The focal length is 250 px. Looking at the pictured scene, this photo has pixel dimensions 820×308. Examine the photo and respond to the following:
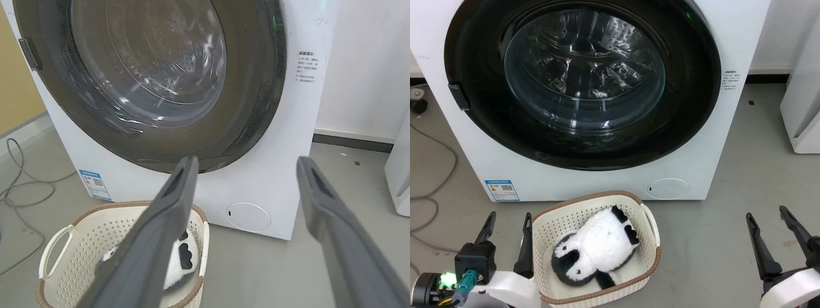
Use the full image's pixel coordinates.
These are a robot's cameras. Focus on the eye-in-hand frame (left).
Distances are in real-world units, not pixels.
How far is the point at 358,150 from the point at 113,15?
0.923 metres

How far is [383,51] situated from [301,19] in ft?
1.898

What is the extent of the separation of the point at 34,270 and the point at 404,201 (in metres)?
0.988

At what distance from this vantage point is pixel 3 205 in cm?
88.3

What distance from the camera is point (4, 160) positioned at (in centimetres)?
109.7

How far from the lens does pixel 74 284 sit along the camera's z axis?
555 millimetres

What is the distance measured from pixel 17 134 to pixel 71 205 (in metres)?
0.541

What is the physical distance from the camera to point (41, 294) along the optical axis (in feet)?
1.513

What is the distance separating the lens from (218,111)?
1.468 ft

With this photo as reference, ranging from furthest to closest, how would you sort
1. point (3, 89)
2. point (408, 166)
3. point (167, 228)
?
point (3, 89)
point (408, 166)
point (167, 228)

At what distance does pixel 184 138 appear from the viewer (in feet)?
1.663

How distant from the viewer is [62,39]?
0.499 meters

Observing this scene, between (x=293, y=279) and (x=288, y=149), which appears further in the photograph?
(x=293, y=279)

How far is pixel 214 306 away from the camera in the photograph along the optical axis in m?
0.552

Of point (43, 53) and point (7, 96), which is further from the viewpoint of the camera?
point (7, 96)

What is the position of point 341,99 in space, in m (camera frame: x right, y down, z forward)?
(0.491, -0.196, 0.834)

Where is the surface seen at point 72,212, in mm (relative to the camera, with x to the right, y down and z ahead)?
(-400, 177, 827)
